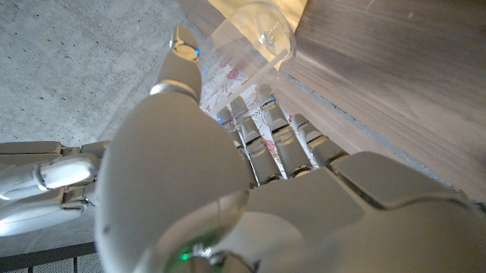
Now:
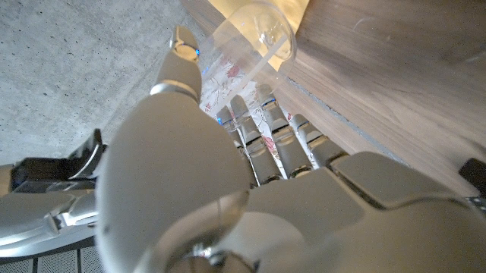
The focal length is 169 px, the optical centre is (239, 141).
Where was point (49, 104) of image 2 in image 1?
[46, 108]
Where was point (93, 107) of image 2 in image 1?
[91, 111]
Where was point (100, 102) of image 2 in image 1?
[98, 106]
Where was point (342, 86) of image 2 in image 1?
[349, 80]
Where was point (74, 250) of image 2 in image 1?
[71, 258]
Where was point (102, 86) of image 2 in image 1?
[100, 89]
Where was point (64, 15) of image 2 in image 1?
[61, 18]
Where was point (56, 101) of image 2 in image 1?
[53, 105]
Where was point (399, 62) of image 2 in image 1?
[421, 45]
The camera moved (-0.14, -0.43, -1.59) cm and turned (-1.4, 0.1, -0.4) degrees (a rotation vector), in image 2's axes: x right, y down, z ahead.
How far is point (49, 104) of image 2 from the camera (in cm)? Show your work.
In image 1: (46, 108)
Lens distortion: small
With the camera's turn undone = (46, 108) rotated by (1.4, -0.1, 0.4) degrees = (45, 102)
Shift in x = 45 − 49 = -4 px, too small to triangulate
Depth by eye ≈ 66.6 cm
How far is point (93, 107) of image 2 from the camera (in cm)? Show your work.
In image 1: (91, 111)
Lens distortion: small
With the camera's turn undone = (91, 111) rotated by (1.4, -0.1, 0.4) degrees = (90, 106)
Shift in x = 90 − 93 = -3 px, too small to triangulate
Depth by eye ≈ 75.5 cm
